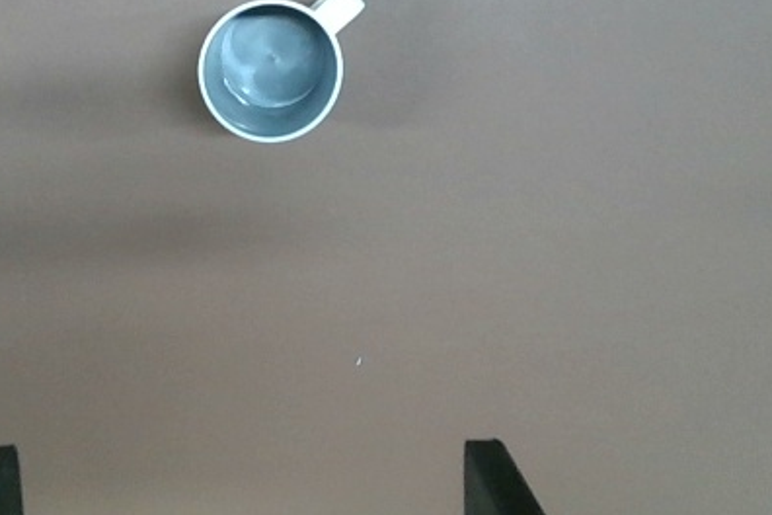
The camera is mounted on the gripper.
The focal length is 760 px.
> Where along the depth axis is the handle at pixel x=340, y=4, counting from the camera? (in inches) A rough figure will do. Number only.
19
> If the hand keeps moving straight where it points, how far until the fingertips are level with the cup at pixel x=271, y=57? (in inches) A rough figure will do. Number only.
14
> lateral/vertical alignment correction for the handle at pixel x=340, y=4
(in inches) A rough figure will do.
right: 2, then up: 5
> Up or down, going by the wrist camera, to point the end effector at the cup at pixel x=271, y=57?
up
